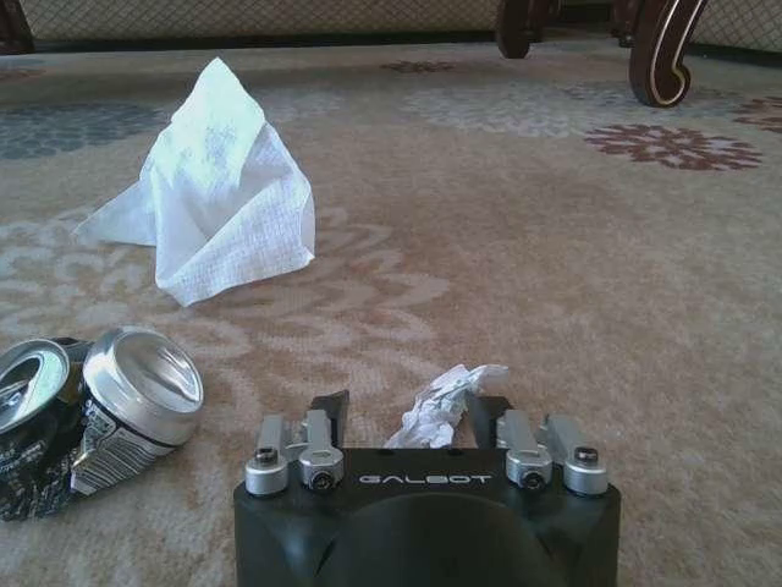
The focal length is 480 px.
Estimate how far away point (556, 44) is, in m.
1.72
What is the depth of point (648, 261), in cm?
36.7
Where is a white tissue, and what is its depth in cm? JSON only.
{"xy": [221, 196], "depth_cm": 34.5}
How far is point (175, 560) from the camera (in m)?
0.18
